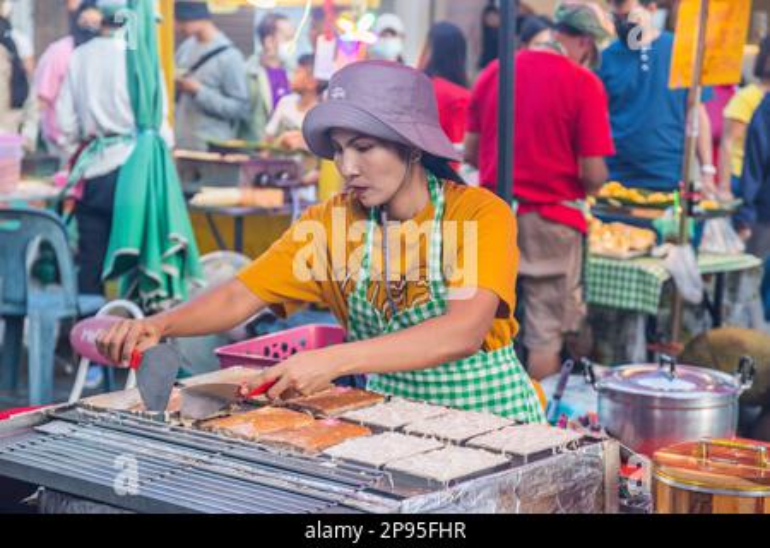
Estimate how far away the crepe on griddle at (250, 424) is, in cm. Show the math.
Edges: (200, 426), (314, 418)
Physical size ≈ 21.6 cm
Size in pixels = √((314 − 200)² + (426 − 418)²) = 114 px
Focal length ≈ 1250 px
Depth = focal length × physical size ÷ size in pixels = 1250 × 21.6 ÷ 114 = 236.8 cm
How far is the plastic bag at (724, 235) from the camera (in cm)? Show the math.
Edges: (698, 247), (745, 247)
Physical size ≈ 25.3 cm
Size in pixels = 745 − 698 = 47 px
Depth = focal length × physical size ÷ size in pixels = 1250 × 25.3 ÷ 47 = 672.9 cm
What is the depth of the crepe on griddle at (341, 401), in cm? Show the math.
Edges: (286, 402), (384, 397)
Physical size ≈ 20.0 cm
Size in pixels = √((384 − 286)² + (402 − 397)²) = 98 px
Depth = focal length × physical size ÷ size in pixels = 1250 × 20.0 ÷ 98 = 255.1 cm
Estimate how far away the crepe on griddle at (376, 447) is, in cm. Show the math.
Edges: (322, 452), (444, 445)
Physical size ≈ 21.5 cm
Size in pixels = √((444 − 322)² + (452 − 445)²) = 122 px
Depth = focal length × physical size ÷ size in pixels = 1250 × 21.5 ÷ 122 = 220.3 cm
